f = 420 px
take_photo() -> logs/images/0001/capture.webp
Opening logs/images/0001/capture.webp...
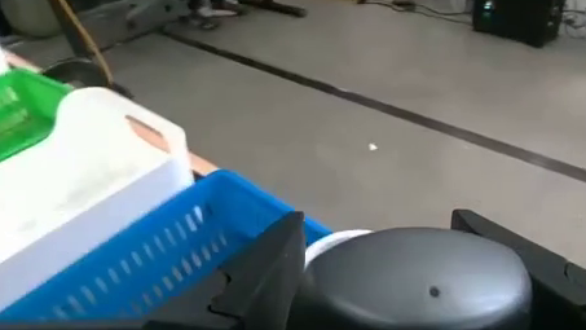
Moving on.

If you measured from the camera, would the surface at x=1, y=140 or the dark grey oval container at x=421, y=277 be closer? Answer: dark grey oval container at x=421, y=277
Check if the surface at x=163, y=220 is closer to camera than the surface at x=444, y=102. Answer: Yes.
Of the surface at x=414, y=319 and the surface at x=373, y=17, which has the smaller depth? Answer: surface at x=414, y=319
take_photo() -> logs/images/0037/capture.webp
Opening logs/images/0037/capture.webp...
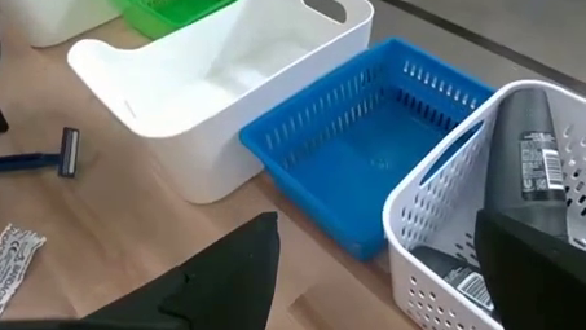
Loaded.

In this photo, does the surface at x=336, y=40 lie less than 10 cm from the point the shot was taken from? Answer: No.
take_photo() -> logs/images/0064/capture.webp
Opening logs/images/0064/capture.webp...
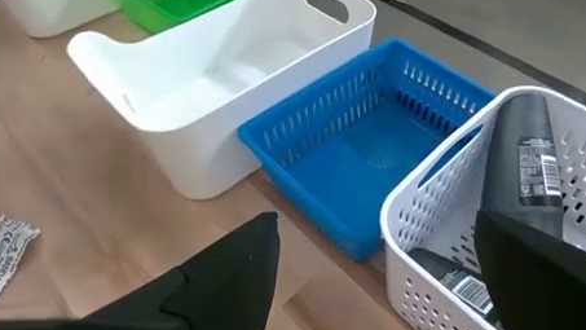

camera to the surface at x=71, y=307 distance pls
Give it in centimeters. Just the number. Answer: 27.0
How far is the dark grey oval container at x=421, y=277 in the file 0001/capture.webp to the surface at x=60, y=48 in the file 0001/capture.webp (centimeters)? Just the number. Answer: 335.0
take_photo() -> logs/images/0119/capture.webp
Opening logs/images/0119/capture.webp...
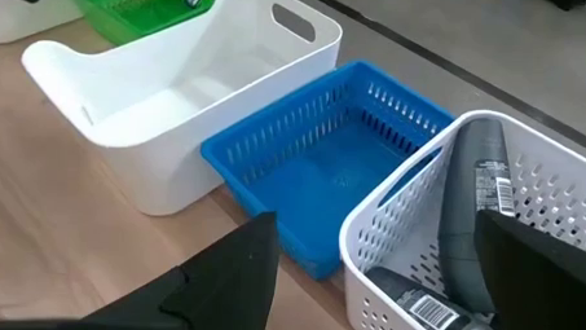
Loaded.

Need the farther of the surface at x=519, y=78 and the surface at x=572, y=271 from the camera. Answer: surface at x=519, y=78
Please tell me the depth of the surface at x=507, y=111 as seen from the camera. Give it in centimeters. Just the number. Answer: 164.4
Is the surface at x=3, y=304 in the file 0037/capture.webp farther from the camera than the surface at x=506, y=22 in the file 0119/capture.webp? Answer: No.
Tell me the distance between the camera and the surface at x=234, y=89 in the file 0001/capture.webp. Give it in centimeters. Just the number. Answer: 229.2
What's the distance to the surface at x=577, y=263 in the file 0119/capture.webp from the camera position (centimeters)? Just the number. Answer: 6.8
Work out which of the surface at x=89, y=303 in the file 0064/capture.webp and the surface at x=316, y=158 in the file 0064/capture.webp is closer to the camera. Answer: surface at x=89, y=303 in the file 0064/capture.webp
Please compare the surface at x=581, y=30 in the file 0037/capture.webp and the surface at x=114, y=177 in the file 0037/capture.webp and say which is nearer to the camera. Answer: surface at x=114, y=177 in the file 0037/capture.webp
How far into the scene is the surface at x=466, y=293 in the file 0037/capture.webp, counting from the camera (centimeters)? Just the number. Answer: 20.9
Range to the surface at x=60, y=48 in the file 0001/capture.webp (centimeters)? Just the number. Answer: 293.3
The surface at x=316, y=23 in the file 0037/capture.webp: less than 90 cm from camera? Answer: Yes.
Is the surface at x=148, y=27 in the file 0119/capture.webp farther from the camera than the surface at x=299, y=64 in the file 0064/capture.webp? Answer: Yes.
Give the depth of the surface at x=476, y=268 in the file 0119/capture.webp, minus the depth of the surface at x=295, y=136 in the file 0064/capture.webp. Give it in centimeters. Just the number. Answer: -8.1
